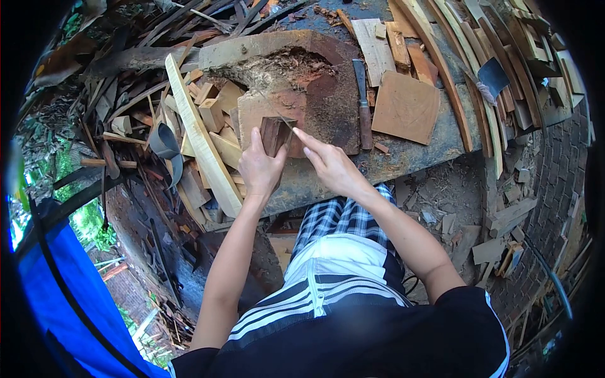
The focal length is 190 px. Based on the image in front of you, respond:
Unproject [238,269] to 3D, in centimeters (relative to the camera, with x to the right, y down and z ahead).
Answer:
(-11.5, 13.8, 30.1)

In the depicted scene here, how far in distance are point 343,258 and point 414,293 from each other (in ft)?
0.90

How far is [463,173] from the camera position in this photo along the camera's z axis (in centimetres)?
99.8

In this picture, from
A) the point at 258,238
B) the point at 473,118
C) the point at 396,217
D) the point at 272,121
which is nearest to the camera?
the point at 396,217

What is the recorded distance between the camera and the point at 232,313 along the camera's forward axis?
0.886ft

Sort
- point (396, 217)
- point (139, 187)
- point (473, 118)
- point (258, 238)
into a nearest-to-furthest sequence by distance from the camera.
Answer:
point (396, 217), point (473, 118), point (258, 238), point (139, 187)

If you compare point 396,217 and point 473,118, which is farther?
point 473,118

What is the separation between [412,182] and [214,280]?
4.001ft

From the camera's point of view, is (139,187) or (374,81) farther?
(139,187)

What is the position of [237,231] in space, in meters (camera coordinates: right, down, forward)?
(-0.116, 0.073, 0.317)

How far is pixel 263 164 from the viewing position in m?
0.34

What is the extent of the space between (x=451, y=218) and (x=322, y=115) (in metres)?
1.33

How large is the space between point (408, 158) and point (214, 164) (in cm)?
63.8

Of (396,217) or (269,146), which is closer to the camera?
(396,217)

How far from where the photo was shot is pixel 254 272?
1841 mm

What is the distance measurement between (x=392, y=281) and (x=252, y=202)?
0.29 m

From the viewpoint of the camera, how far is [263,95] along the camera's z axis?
0.42m

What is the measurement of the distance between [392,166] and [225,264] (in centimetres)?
52.7

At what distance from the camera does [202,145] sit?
575mm

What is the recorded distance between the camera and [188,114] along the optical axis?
521 millimetres

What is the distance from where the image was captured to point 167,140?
0.59m

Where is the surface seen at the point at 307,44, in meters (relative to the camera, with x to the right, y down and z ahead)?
(0.007, -0.323, 0.344)

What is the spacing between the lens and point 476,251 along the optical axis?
1057 mm
